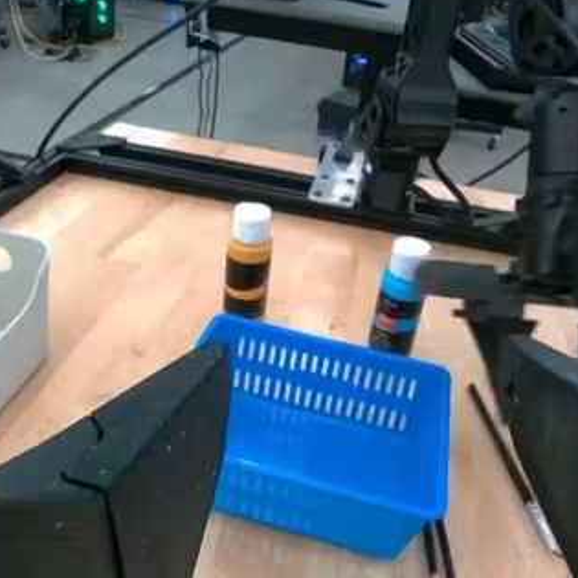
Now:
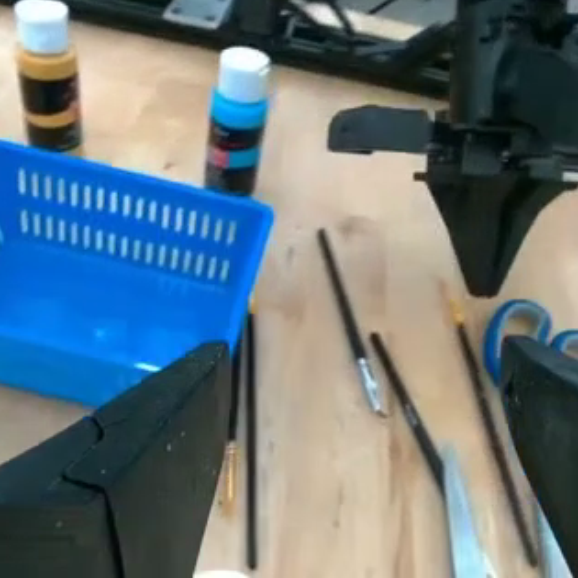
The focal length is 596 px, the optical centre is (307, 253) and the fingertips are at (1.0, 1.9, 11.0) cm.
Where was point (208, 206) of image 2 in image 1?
[394, 367]
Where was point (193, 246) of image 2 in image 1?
[378, 401]
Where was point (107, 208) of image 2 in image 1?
[308, 368]
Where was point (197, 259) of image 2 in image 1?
[379, 411]
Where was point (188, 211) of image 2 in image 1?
[375, 371]
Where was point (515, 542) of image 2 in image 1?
out of view
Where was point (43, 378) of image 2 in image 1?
[270, 510]
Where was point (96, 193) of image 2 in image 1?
[301, 357]
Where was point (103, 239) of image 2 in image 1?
[304, 394]
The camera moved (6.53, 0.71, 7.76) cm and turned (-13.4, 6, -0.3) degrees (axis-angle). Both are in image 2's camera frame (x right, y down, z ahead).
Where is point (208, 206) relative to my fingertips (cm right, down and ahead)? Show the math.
In image 1: (394, 367)
Lens distortion: small
Corrected for the turn = (394, 367) rotated by (13.4, -6, 0.3) degrees = (330, 226)
Shift in x = 330 - 208 = 122 px
Pixels from centre = 330 - 307 = 23 px
Depth = (focal length · move right - pixels from centre · move ahead) / shift = (596 · 6.53 - 23 · 7.76) / 122 = (3891.88 - 178.48) / 122 = 3713.4 / 122 = 30.4 cm
Right of the camera = (x - centre x) · depth / focal length = (208 - 307) · 30.4 / 596 = -5.0 cm
Down from the camera = (y - centre y) · depth / focal length = (206 - 253) · 30.4 / 596 = -2.4 cm
Offset = (right, down, depth) - fingertips = (-5.0, -2.4, 30.4) - (1.0, 1.9, 11.0) = (-6.0, -4.3, 19.4) cm
Between the fingers? no
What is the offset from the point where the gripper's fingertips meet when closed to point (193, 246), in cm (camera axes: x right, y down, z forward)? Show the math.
In image 1: (378, 401)
Lens distortion: small
Corrected for the turn = (378, 401) rotated by (13.4, -6, 0.3) degrees = (313, 258)
Shift in x = 313 - 193 = 120 px
Pixels from centre = 313 - 307 = 6 px
Depth = (focal length · move right - pixels from centre · move ahead) / shift = (596 · 6.53 - 6 · 7.76) / 120 = (3891.88 - 46.56) / 120 = 3845.32 / 120 = 32.0 cm
Right of the camera = (x - centre x) · depth / focal length = (193 - 307) · 32.0 / 596 = -6.1 cm
Down from the camera = (y - centre y) · depth / focal length = (246 - 253) · 32.0 / 596 = -0.4 cm
Offset = (right, down, depth) - fingertips = (-6.1, -0.4, 32.0) - (1.0, 1.9, 11.0) = (-7.1, -2.3, 21.0) cm
Between the fingers? no
